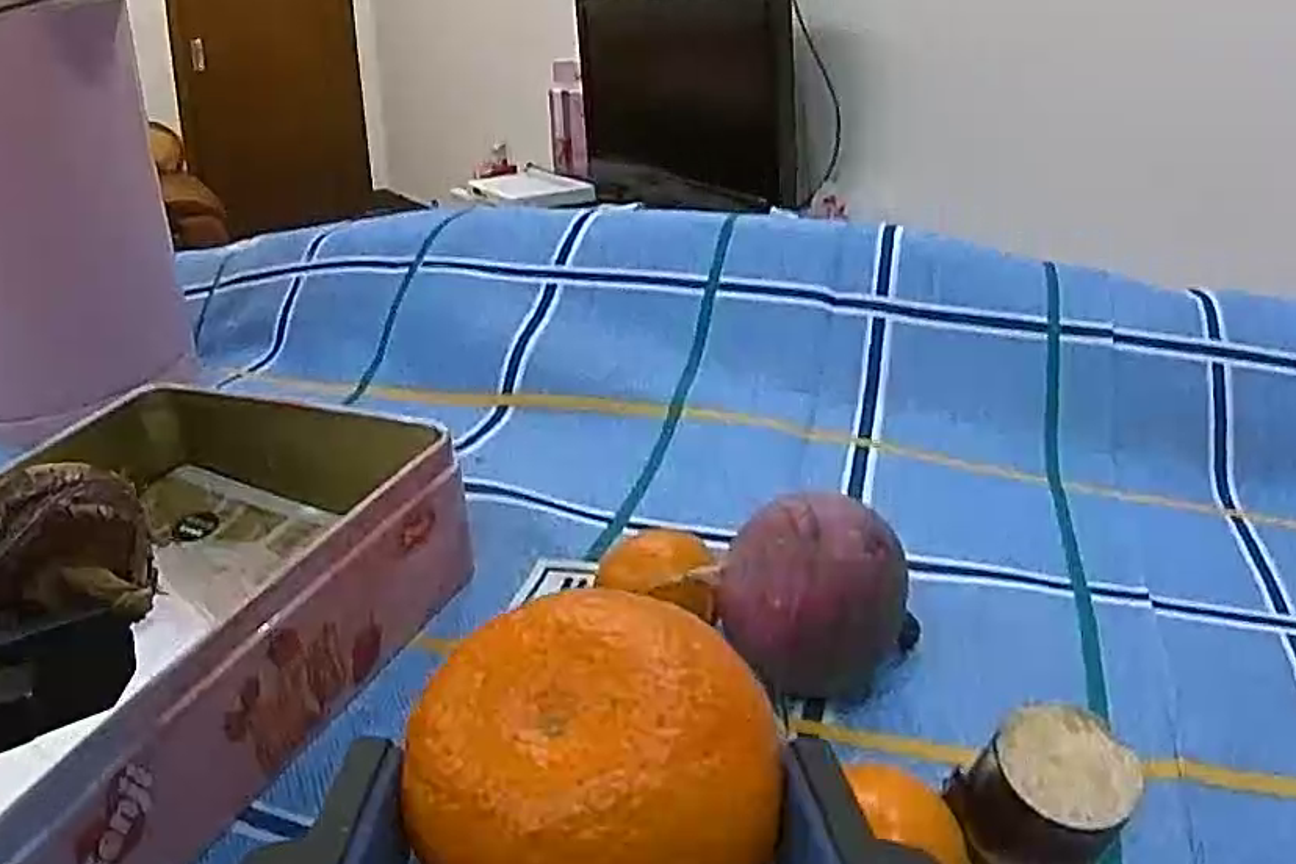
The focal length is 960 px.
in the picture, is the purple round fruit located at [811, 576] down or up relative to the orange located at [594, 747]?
Up
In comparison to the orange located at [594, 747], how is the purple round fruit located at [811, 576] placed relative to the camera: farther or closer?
Farther
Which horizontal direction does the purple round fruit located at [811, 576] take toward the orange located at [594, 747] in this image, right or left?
Left
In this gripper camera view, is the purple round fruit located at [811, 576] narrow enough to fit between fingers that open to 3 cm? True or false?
False
